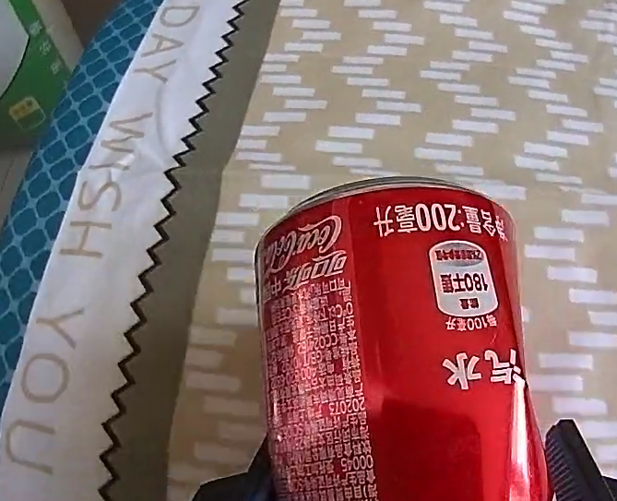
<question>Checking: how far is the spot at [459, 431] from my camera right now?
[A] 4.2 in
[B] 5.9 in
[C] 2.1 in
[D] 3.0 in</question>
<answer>D</answer>
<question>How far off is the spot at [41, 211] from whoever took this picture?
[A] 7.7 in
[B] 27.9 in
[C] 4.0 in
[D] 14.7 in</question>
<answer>A</answer>
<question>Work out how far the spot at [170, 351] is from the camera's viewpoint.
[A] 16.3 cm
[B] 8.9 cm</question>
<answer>A</answer>
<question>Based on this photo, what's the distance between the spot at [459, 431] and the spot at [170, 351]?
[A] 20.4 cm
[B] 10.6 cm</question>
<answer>B</answer>
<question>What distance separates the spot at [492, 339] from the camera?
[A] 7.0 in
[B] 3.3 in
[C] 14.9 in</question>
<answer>B</answer>
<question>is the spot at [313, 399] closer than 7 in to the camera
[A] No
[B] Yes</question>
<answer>B</answer>
